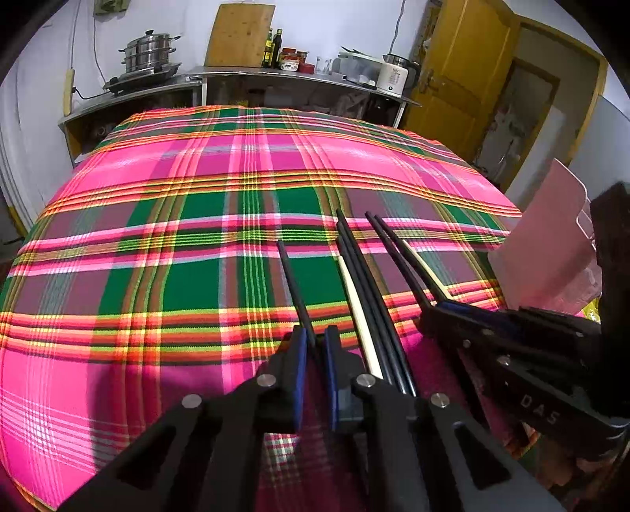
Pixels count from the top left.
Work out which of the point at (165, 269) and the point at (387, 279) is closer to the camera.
The point at (165, 269).
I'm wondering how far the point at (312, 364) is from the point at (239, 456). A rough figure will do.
About 7 centimeters.
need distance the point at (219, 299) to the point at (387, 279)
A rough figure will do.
About 11 centimeters.
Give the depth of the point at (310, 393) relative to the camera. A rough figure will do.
About 11 centimeters.
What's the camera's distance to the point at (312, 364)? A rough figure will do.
About 12 centimeters.
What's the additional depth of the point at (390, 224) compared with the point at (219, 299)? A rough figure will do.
About 7 centimeters.
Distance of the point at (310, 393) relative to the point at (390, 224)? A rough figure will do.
About 15 centimeters.
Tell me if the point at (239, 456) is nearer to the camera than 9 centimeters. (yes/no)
Yes.
